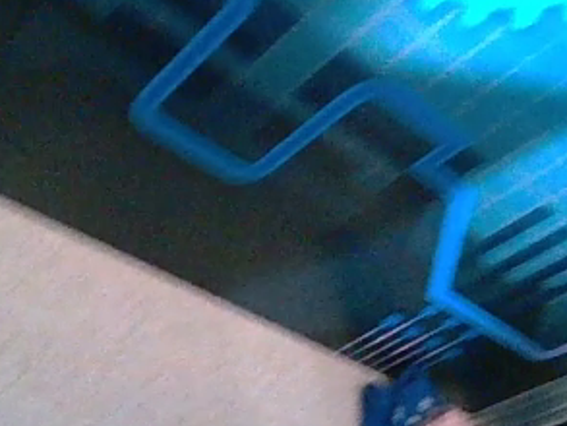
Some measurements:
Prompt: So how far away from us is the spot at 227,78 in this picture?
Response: 55.5 centimetres.

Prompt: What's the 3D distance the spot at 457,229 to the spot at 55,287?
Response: 36.6 centimetres.

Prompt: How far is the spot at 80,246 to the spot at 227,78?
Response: 21.9 centimetres.

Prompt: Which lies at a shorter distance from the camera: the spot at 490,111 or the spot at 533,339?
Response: The spot at 490,111.

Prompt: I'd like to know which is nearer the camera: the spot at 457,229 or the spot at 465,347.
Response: The spot at 457,229.

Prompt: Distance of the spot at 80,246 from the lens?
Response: 66.4 centimetres.

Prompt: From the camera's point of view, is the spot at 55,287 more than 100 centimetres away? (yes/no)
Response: No.

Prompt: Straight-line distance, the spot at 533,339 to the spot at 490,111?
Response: 37.3 centimetres.

